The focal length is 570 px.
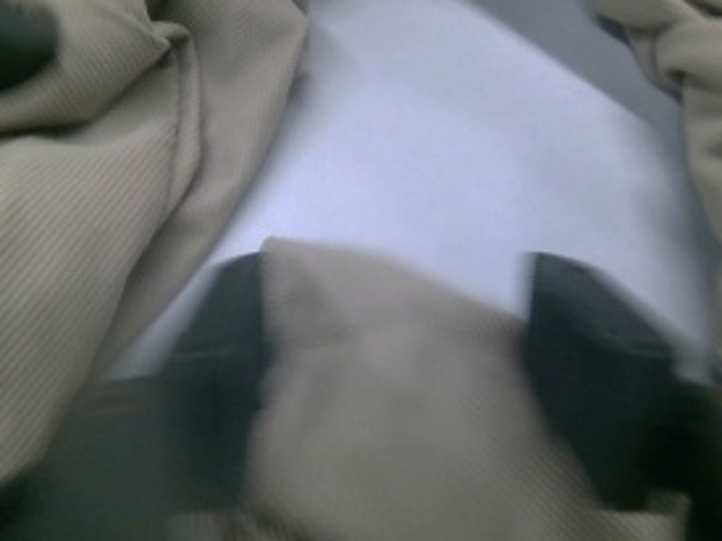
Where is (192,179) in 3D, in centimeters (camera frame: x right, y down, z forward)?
(-3.2, -1.7, 10.7)

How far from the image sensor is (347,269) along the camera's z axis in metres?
0.10

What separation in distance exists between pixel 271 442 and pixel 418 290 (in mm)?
34

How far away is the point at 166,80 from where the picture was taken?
0.11 m

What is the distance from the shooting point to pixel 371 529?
3.03 inches

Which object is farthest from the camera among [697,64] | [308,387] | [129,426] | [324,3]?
[324,3]

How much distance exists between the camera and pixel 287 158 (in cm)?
13.2

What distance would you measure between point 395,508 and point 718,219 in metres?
0.08

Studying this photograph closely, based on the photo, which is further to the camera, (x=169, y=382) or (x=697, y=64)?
(x=697, y=64)

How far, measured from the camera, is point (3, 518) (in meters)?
0.05

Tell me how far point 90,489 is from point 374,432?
4.1 cm

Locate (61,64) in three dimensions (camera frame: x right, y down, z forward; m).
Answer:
(-0.050, -0.035, 0.093)

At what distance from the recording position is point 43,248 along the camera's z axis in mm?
82

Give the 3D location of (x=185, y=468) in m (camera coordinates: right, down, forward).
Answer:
(-0.019, 0.021, 0.060)

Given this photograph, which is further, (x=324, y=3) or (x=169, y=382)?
(x=324, y=3)

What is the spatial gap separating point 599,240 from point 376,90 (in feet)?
0.21

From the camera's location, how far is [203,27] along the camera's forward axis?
11.7 centimetres

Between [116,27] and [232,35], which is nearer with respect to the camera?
[116,27]

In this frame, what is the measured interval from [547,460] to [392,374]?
0.03 metres

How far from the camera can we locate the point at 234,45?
0.12m

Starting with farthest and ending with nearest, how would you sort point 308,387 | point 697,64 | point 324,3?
point 324,3 > point 697,64 > point 308,387

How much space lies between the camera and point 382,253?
0.12m
